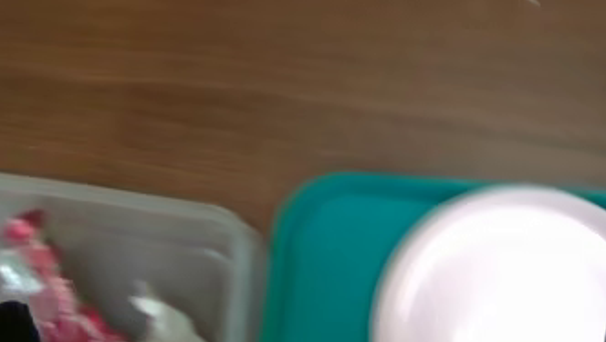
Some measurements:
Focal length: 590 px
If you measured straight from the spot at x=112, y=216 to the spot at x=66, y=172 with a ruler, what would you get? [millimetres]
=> Around 69 millimetres.
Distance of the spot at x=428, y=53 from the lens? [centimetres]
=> I'd say 42.8 centimetres.
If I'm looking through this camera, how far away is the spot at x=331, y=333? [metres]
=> 0.391 metres, roughly.
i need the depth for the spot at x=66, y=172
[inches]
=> I'd say 17.5 inches.
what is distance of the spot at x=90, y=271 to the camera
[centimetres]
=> Around 42.1 centimetres.
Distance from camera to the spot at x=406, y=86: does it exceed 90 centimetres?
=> No.
